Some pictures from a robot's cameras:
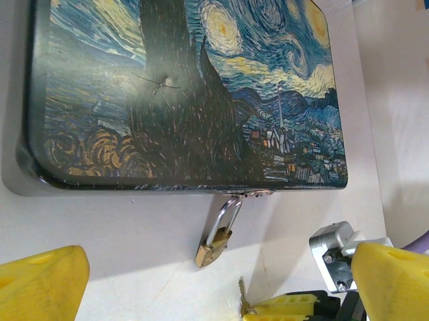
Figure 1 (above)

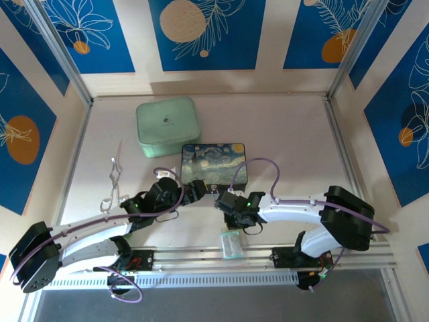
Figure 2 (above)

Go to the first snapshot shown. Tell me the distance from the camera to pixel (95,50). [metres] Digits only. 0.094
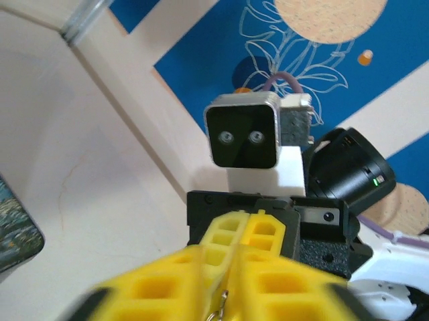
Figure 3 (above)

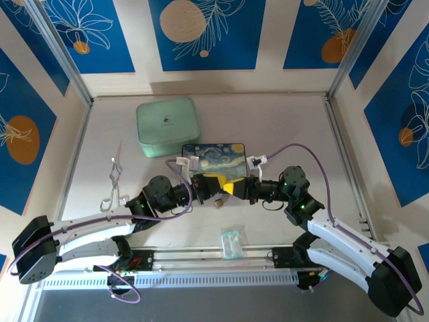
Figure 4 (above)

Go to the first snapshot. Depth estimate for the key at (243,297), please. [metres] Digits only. 0.244
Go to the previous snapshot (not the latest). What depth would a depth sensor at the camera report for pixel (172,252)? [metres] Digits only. 0.502
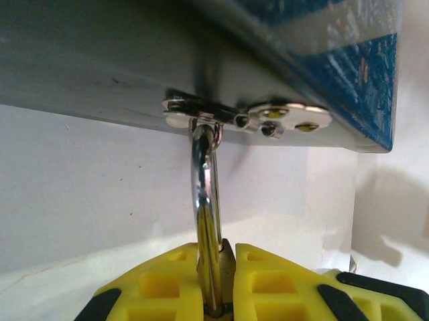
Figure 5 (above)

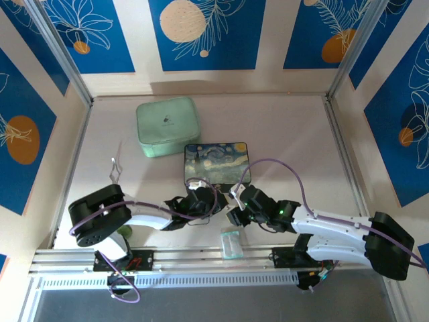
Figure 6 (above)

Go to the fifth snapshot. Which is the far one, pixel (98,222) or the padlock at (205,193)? pixel (98,222)
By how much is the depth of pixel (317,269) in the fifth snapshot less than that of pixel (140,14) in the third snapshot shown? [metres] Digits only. 0.364
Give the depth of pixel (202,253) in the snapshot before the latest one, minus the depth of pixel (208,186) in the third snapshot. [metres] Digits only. -0.649
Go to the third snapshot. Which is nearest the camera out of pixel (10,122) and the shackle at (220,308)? shackle at (220,308)
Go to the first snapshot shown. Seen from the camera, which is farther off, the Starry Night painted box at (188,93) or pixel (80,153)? Starry Night painted box at (188,93)
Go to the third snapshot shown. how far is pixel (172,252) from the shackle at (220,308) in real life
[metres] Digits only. 0.431
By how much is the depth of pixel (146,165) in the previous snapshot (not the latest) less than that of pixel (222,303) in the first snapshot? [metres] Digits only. 0.108
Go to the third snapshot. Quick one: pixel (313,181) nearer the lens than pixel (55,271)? Yes
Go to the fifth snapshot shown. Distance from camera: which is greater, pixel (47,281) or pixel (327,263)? pixel (327,263)
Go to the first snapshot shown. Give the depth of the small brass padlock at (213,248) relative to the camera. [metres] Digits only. 0.197
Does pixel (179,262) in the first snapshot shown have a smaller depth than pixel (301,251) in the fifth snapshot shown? Yes
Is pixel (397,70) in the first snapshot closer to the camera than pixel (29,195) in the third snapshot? No
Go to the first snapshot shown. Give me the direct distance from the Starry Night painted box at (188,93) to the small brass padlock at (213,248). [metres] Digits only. 0.123
